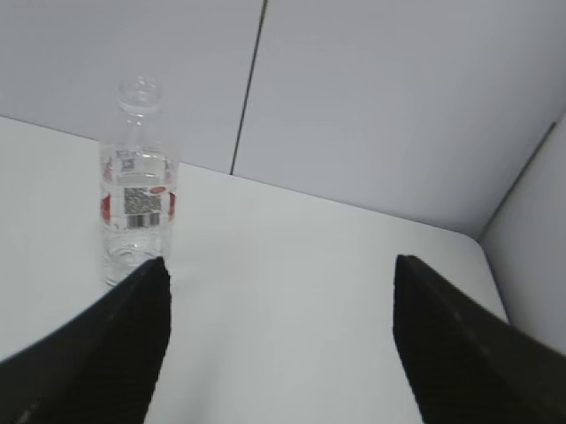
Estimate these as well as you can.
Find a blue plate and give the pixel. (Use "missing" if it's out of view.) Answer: missing
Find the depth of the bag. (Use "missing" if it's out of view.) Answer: missing
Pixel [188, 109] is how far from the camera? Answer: 605 millimetres.
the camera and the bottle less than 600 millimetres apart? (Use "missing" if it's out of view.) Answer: Yes.
